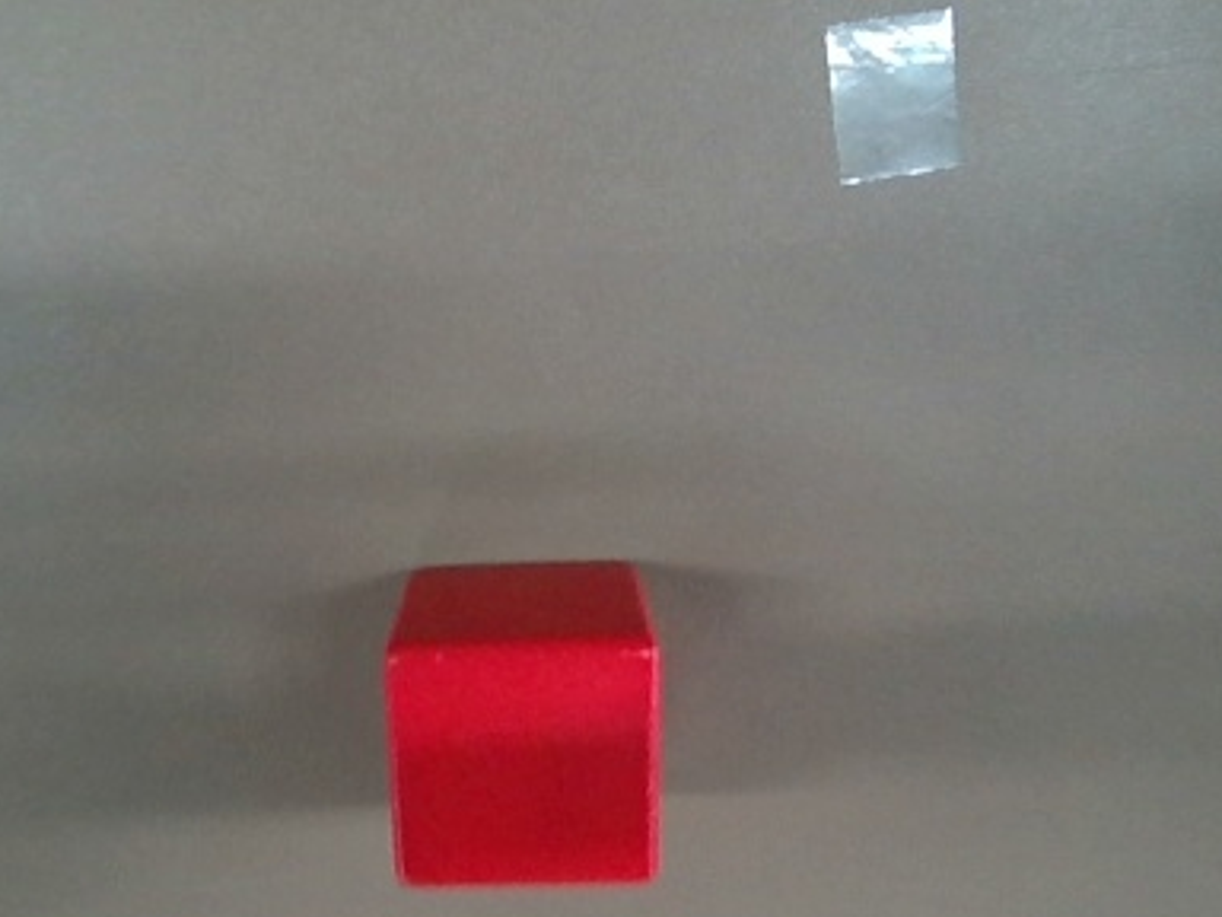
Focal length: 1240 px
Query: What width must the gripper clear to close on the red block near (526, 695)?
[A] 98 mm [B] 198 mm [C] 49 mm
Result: [C] 49 mm
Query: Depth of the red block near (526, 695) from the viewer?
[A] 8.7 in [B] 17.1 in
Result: [A] 8.7 in
